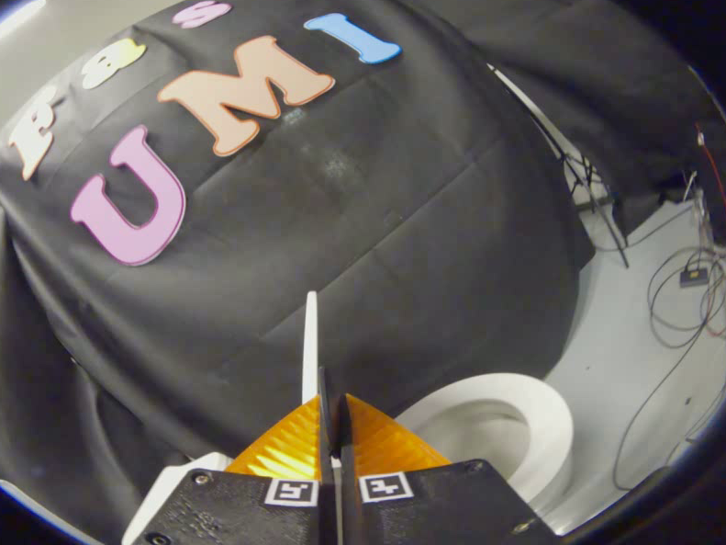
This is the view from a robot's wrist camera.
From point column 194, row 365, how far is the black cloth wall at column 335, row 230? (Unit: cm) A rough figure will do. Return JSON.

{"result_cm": 45}

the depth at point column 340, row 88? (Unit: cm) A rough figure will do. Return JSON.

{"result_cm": 56}

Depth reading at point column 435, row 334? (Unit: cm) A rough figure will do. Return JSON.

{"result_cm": 62}

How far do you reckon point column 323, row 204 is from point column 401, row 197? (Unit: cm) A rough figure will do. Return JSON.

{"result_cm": 16}

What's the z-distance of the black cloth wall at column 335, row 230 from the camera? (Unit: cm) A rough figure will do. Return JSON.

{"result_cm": 58}

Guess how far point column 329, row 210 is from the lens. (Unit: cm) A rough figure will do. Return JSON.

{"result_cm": 57}

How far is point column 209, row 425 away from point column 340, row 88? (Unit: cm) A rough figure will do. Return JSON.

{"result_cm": 96}

